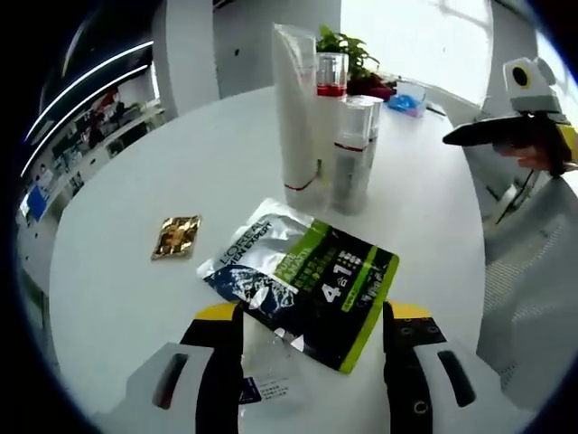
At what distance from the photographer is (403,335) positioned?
0.222ft

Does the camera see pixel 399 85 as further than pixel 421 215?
Yes

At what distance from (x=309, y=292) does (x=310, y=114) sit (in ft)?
0.488

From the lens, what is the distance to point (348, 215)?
21.2 cm

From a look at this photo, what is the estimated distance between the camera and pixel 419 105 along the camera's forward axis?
548 millimetres

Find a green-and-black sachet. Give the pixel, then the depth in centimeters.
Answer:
[307,281], 15.5 centimeters

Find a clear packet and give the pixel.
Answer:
[265,363]

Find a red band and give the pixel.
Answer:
[330,89]

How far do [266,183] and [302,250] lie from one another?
0.123m

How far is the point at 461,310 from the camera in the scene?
12.7cm

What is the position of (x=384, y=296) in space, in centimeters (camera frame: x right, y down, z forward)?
(6.6, 6.3, 14.6)

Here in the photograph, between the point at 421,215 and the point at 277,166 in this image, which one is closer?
the point at 421,215

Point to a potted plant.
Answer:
(348,50)

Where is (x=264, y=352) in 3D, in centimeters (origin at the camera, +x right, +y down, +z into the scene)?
(-3.2, 9.7, 11.7)

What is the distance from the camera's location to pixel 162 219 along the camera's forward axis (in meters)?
0.211

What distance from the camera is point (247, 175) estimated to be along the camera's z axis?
26.9 cm

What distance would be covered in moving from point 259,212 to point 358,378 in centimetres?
19.2

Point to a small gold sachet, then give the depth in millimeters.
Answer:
[177, 238], 188 millimeters

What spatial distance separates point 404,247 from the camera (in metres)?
0.182

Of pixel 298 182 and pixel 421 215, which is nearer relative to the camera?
pixel 298 182

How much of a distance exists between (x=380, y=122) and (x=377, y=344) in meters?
0.538

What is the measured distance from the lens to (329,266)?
0.164 metres
